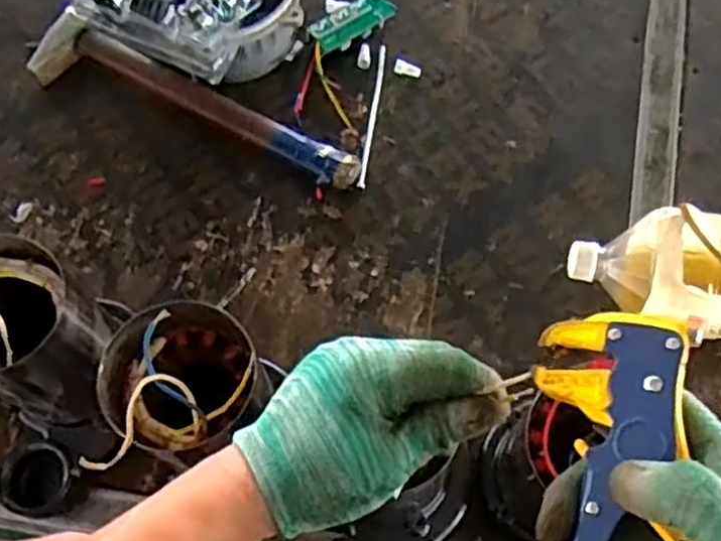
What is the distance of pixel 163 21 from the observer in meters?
0.640

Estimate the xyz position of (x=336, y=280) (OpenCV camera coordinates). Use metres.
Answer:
(-0.020, 0.009, 0.648)

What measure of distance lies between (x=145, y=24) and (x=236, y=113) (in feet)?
0.340

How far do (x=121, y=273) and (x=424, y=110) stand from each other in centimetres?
31.0

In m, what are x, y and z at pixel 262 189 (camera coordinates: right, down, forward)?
(-0.086, -0.070, 0.676)

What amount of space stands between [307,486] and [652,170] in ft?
1.538

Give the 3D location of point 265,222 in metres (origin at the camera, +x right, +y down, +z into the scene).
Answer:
(-0.083, -0.042, 0.669)

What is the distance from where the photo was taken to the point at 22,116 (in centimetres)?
72.2

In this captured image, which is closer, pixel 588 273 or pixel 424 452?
pixel 424 452

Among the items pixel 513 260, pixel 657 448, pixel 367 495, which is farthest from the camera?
pixel 513 260

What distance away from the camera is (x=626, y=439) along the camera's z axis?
1.060ft

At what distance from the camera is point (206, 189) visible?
0.680 metres

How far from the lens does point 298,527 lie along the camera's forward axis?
1.168 ft

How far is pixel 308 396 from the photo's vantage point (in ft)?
1.193

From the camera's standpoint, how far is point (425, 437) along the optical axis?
1.203 feet

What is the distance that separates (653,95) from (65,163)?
0.544 metres

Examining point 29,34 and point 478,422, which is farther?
point 29,34

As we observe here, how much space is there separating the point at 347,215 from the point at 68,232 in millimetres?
245

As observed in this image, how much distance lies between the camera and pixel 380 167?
68.9 centimetres

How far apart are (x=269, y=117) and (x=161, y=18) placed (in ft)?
0.402

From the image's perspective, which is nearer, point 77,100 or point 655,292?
point 655,292

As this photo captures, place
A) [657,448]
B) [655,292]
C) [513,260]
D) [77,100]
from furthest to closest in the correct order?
1. [77,100]
2. [513,260]
3. [655,292]
4. [657,448]

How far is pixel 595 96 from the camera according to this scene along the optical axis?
703 millimetres
